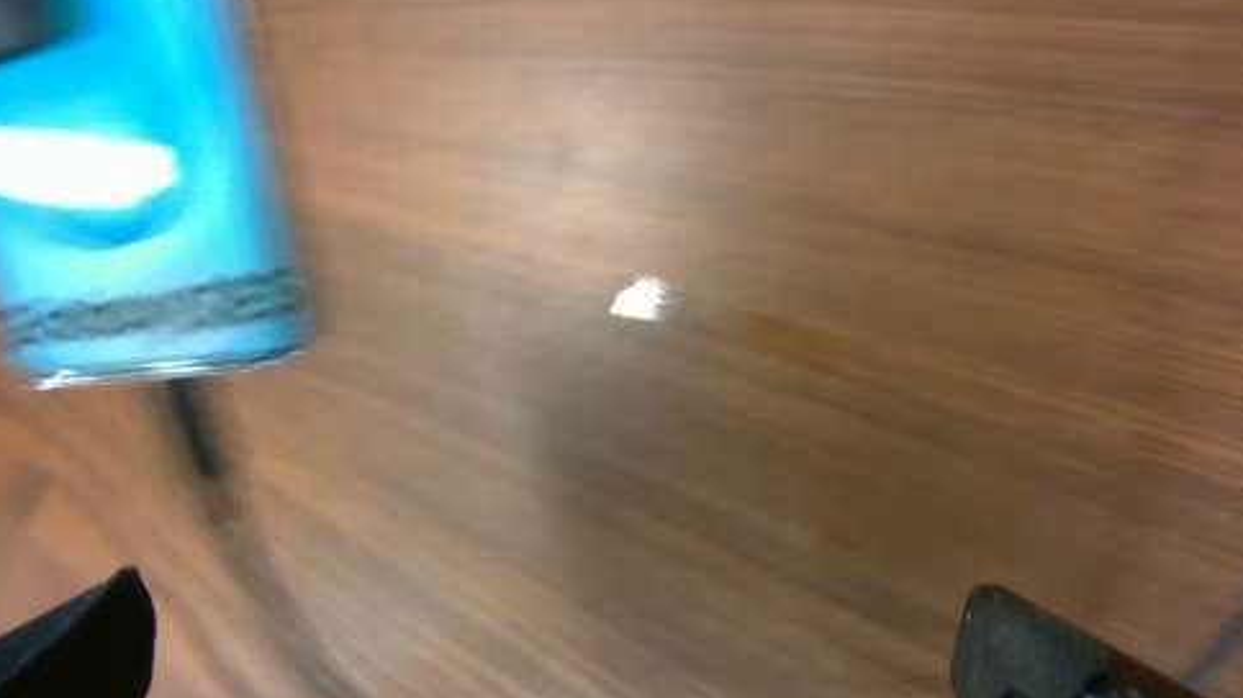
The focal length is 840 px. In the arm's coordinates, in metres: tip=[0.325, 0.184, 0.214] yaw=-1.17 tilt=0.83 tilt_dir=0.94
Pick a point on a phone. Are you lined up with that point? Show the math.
Phone: pixel (91, 157)
Spot straight below the gripper: (881, 569)
Gap right in the image ~ -0.085 m
Gap up in the image ~ 0.072 m
Image right, in the arm's axes = (cos(yaw), sin(yaw)) = (cos(-1.17), sin(-1.17)) = (0.390, -0.921)
Image up, in the arm's axes = (-sin(yaw), cos(yaw)) = (0.921, 0.390)
Move = gap right * image right + gap up * image up = -0.085 * (0.390, -0.921) + 0.072 * (0.921, 0.390) = (0.033, 0.106) m
New position = tip + move = (0.325, 0.184) + (0.033, 0.106) = (0.358, 0.290) m
Length of the move = sqrt(0.033**2 + 0.106**2) = 0.111 m
Lined up (within 0.02 m)? 0.111 >= 0.02, so no
